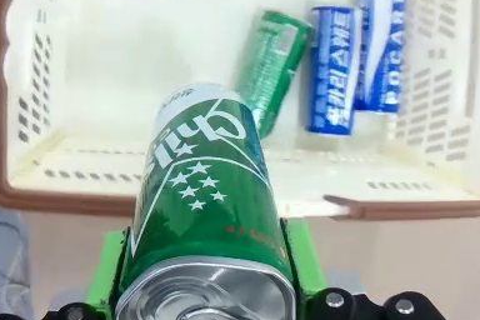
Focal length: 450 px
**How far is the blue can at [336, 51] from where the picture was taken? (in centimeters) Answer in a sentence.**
In this image, the depth of the blue can at [336, 51] is roughly 42.2 centimeters.

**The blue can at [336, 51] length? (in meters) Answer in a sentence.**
The estimate for the length of the blue can at [336, 51] is 0.127 meters.

